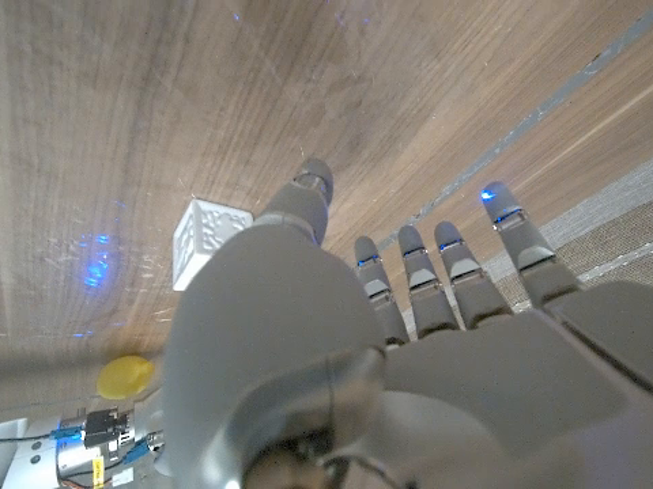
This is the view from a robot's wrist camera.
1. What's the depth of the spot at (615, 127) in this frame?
31.1 cm
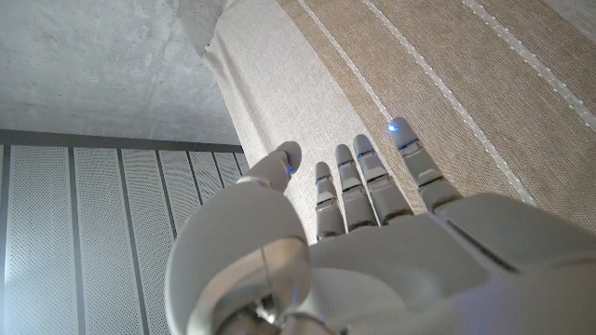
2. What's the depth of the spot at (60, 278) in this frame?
80.0 cm
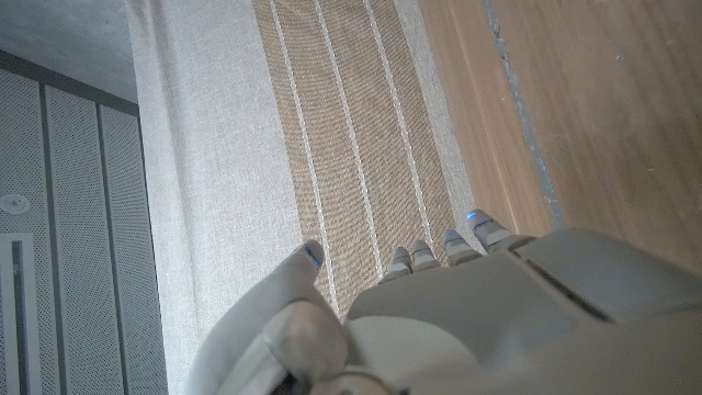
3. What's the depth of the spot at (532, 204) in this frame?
23.3 cm
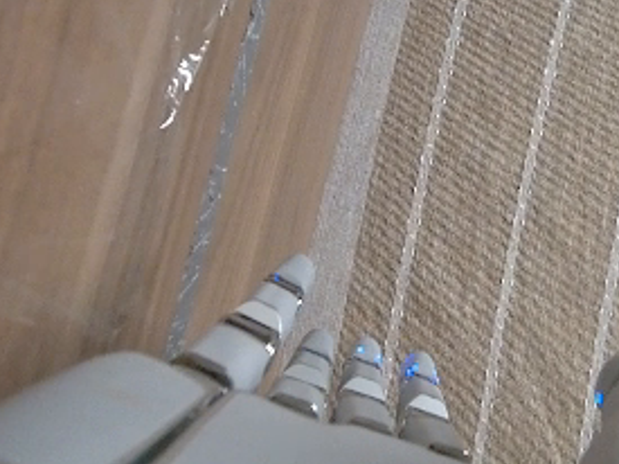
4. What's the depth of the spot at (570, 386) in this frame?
44.4 cm
